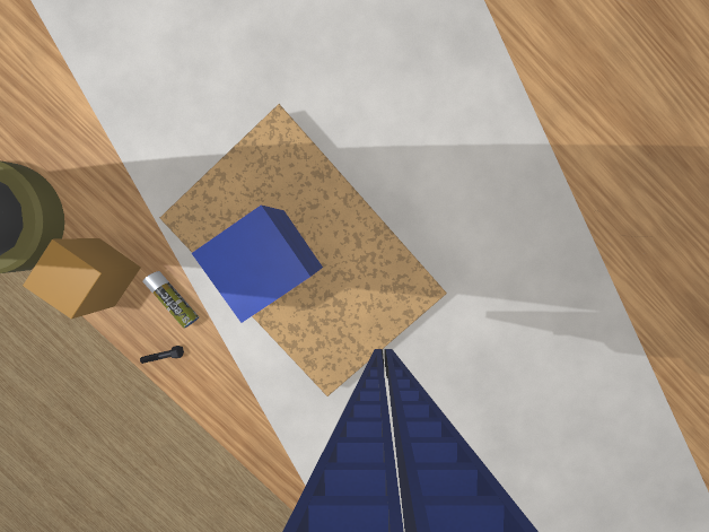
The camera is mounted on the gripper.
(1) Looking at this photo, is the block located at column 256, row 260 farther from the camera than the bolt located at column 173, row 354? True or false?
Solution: False
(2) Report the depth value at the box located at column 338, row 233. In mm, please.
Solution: 250 mm
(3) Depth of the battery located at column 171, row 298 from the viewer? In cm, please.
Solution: 27.4 cm
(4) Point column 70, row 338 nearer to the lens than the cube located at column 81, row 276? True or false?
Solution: False
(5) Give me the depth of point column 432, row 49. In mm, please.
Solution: 253 mm
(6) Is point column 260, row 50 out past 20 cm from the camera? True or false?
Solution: True
